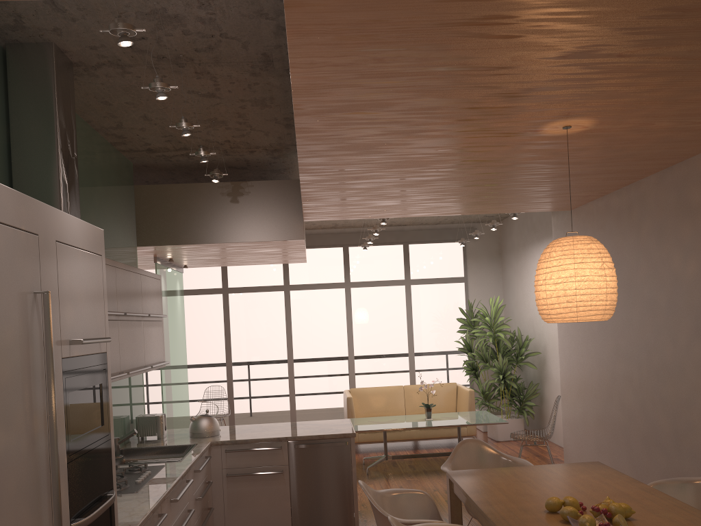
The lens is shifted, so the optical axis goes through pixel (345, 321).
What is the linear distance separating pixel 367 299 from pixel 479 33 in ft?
26.6

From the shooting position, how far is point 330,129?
3.05m

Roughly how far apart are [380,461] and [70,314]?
5.60 meters

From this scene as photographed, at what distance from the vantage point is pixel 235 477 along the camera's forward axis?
4969 millimetres

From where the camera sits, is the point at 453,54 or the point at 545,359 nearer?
the point at 453,54

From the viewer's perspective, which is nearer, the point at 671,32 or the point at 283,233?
the point at 671,32

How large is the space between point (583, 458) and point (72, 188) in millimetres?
4999

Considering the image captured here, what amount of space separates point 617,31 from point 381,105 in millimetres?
1004

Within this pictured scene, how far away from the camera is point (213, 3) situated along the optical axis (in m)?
2.94

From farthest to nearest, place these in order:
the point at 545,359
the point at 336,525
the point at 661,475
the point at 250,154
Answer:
the point at 545,359
the point at 250,154
the point at 336,525
the point at 661,475

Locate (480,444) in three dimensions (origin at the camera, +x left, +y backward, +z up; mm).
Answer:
(-1046, -4714, -955)

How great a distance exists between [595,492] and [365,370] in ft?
22.7

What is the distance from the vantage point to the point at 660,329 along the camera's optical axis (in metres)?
4.44

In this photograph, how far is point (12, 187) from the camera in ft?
10.8

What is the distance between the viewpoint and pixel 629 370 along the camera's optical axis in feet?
16.1

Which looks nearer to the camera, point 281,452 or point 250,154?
point 281,452

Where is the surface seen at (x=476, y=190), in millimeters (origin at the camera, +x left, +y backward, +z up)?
(-1008, -4683, 1020)

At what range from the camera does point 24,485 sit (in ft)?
6.01

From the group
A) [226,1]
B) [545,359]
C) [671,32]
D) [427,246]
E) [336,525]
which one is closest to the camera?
[671,32]

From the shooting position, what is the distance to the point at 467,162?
3.84m

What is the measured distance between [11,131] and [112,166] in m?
1.84

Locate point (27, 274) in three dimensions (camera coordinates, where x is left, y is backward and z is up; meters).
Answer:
(1.01, -1.91, 0.15)

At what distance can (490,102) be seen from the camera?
2.77m
